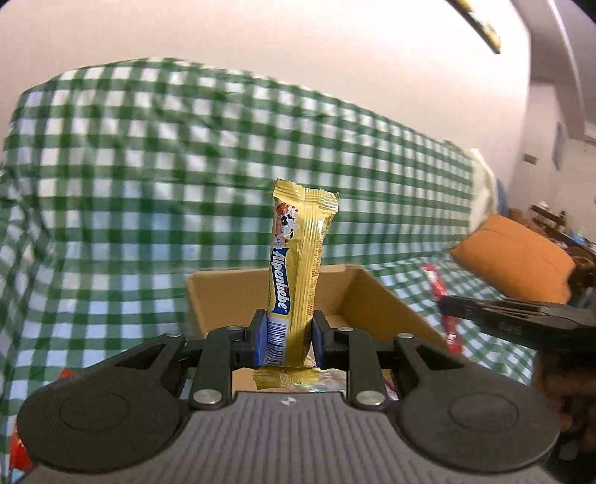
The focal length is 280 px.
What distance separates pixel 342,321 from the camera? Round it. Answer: 47 centimetres
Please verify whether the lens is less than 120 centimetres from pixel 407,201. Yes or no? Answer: yes
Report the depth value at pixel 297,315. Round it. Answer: 13 centimetres
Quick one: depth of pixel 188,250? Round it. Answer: 51 centimetres
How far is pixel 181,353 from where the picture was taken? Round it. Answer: 8 centimetres
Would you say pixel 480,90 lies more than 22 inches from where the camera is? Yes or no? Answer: yes
